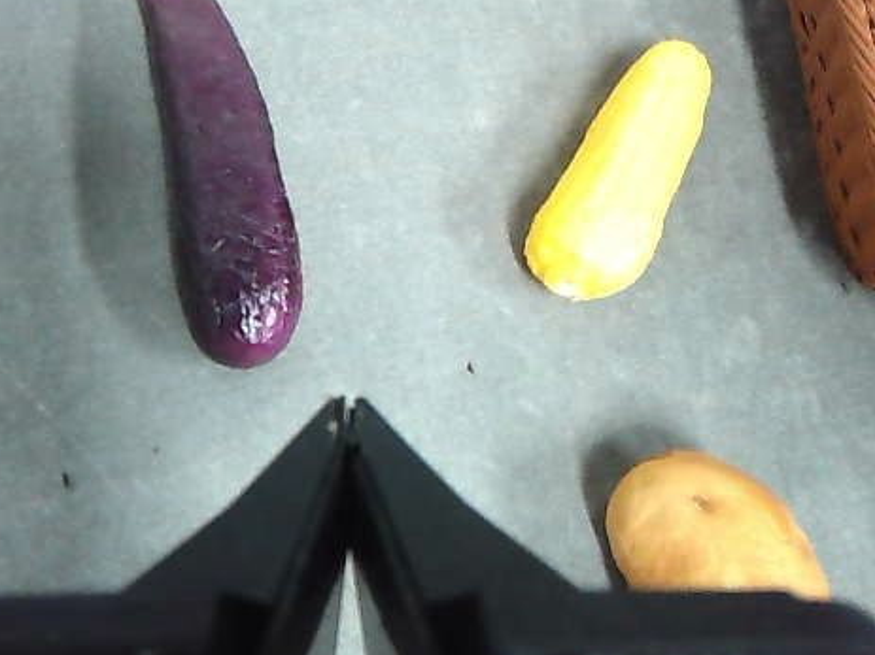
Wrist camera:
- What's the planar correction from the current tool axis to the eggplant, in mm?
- left: 41 mm and up: 1 mm
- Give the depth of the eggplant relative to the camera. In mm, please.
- 284 mm
